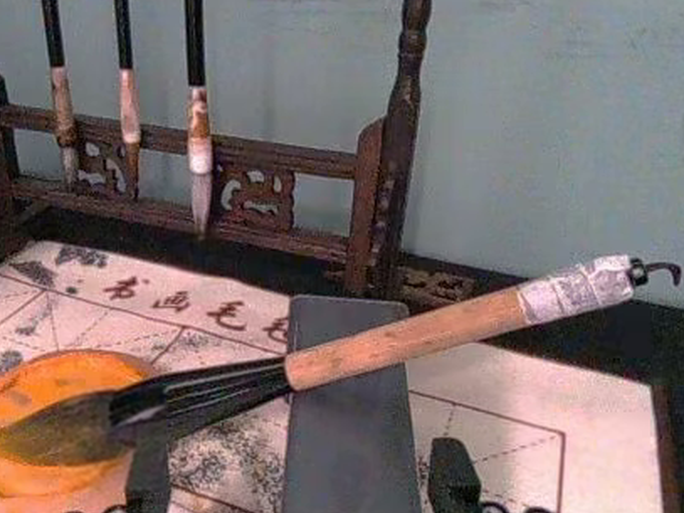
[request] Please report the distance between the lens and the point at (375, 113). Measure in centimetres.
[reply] About 43.5 cm
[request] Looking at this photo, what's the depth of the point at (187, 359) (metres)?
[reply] About 0.349 m
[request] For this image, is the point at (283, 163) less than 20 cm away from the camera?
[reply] No
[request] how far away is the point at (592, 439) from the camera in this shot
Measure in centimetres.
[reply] About 31.8 cm
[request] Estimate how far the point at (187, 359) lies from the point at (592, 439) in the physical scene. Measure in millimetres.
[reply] About 202 mm
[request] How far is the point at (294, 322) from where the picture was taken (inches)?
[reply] About 11.0 in
